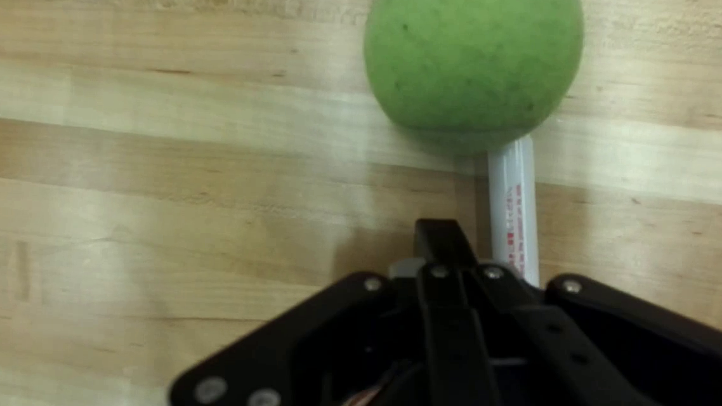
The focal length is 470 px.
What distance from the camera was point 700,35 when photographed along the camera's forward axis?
16.7 centimetres

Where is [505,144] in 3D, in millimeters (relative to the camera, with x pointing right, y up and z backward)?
(48, 19, -154)

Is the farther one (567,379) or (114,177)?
(114,177)

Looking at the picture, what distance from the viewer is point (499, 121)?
0.13m

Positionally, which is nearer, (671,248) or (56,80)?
(671,248)

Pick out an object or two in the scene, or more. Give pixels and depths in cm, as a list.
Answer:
- white marker (514,209): 16.0 cm
- round green fruit-like ball (474,51): 11.6 cm

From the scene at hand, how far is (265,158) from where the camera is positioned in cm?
18.8

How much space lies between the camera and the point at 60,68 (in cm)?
19.7

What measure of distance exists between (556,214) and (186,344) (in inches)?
6.23

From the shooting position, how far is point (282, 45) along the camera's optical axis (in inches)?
7.28

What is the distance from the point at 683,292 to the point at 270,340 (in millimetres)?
156

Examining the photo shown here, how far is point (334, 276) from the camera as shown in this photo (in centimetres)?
18.7

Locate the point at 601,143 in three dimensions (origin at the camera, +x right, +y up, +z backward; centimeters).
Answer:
(8.8, 2.2, -17.2)

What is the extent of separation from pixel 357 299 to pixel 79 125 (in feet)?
0.52

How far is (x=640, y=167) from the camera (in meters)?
0.17

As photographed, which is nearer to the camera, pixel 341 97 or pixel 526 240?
pixel 526 240

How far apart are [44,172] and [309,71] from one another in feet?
0.41

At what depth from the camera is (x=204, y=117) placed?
0.19 m
